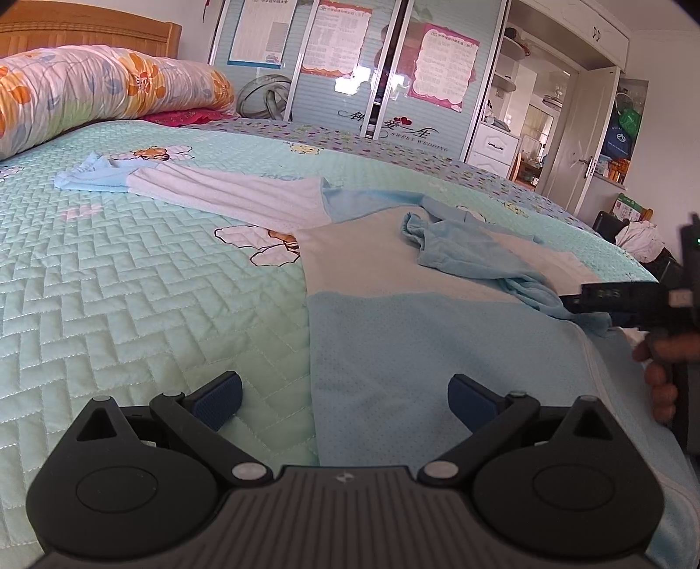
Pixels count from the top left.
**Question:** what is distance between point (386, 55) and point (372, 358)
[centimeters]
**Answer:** 244.3

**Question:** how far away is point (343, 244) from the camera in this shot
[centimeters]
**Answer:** 29.0

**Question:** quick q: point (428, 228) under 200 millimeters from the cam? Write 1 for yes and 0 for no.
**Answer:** 0

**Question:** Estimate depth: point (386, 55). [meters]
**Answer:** 1.843

